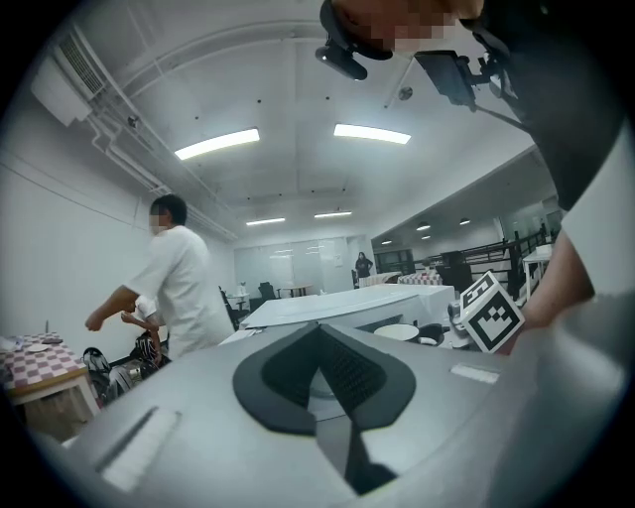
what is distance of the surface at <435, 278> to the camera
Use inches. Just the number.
82.8
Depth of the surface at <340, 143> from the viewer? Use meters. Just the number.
2.993
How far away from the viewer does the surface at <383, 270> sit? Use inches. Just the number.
234.7
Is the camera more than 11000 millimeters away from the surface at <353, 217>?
Nope
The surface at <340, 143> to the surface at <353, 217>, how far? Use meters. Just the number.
3.658
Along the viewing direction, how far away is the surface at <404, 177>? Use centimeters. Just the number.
423.8
